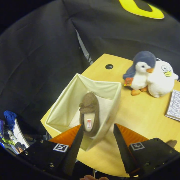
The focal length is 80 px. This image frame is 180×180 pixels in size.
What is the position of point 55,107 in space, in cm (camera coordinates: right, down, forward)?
(-13.7, 7.6, 29.6)

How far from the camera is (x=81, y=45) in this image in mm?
822

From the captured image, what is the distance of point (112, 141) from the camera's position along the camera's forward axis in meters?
0.291

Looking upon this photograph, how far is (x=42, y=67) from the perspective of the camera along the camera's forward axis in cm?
63.7

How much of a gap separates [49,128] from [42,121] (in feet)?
0.289

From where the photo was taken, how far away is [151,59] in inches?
8.52

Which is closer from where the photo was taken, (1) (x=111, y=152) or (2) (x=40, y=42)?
(1) (x=111, y=152)

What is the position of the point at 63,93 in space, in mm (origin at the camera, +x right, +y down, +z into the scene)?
(-107, 17, 314)

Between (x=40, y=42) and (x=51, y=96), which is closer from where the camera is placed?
(x=40, y=42)

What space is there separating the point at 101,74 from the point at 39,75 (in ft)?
1.837

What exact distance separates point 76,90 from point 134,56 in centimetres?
52.8

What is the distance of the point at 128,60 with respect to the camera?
53.9cm

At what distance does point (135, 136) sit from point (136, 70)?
29.3 centimetres

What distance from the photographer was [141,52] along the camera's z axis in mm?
236

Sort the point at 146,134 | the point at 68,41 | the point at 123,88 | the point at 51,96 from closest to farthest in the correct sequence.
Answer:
the point at 146,134
the point at 123,88
the point at 68,41
the point at 51,96

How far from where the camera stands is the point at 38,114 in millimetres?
823

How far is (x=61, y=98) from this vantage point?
310 mm

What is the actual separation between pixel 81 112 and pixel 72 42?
0.749 m

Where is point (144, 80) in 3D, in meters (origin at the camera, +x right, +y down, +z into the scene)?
(0.232, -0.051, 0.296)

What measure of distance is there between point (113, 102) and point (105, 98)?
0.185 metres

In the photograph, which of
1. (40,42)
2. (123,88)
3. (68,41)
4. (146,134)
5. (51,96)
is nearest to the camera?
(146,134)

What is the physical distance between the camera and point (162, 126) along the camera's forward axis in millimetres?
233

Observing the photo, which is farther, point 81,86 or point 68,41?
point 68,41
